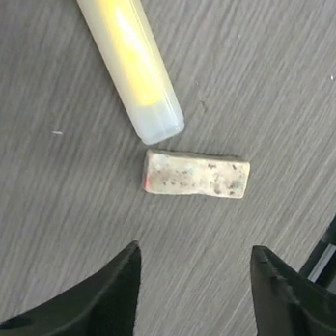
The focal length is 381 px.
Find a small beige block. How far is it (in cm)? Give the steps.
Location: (195, 174)
Opposite edges: (144, 171), (248, 177)
Size in the image = √((248 - 144)² + (177 - 171)²) = 104 px
Actual size ≈ 5.5 cm
Distance = focal length × actual size / size in the image = 381 × 5.5 / 104 = 20.1 cm
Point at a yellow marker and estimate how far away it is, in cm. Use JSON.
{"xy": [124, 42], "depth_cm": 15.4}
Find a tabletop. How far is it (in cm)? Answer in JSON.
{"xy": [4, 172], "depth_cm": 17.5}
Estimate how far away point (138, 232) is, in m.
0.210
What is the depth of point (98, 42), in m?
0.155
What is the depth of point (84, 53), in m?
0.164
